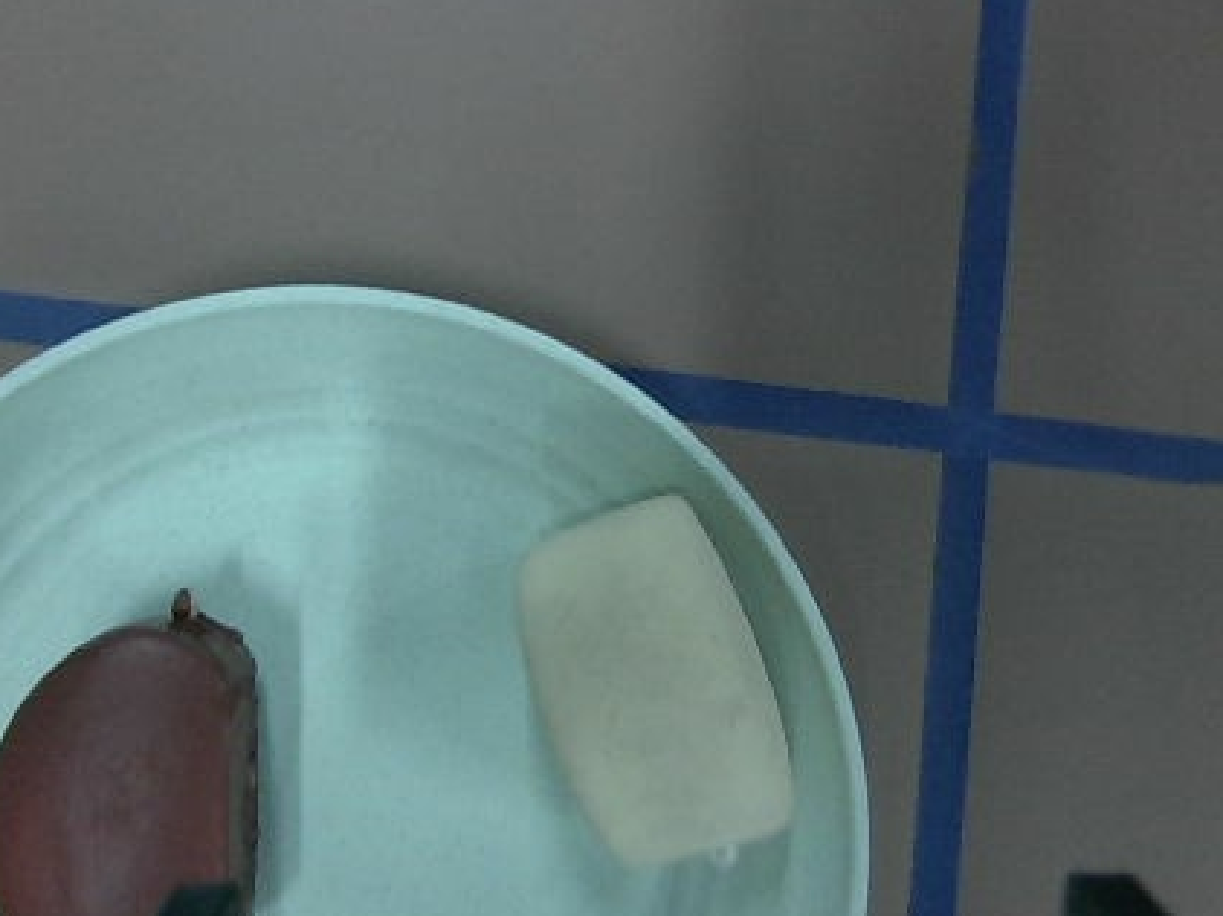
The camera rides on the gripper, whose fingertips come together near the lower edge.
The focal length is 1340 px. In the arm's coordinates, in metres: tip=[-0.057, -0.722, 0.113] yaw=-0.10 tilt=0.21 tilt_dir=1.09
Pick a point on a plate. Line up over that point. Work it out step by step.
Plate: at (340, 462)
Spot straight below the gripper: (578, 798)
Gap right in the picture ~ -0.043 m
Gap up in the picture ~ 0.061 m
Picture right, in the arm's axes = (cos(yaw), sin(yaw)) = (cos(-0.10), sin(-0.10)) = (0.995, -0.100)
Picture up, in the arm's axes = (-sin(yaw), cos(yaw)) = (0.100, 0.995)
Move = gap right * picture right + gap up * picture up = -0.043 * (0.995, -0.100) + 0.061 * (0.100, 0.995) = (-0.037, 0.065) m
Goal = tip + move = (-0.057, -0.722) + (-0.037, 0.065) = (-0.094, -0.657) m
Length of the move = sqrt((-0.037)**2 + 0.065**2) = 0.075 m
Lined up already (within 0.02 m)? 0.075 >= 0.02, so no
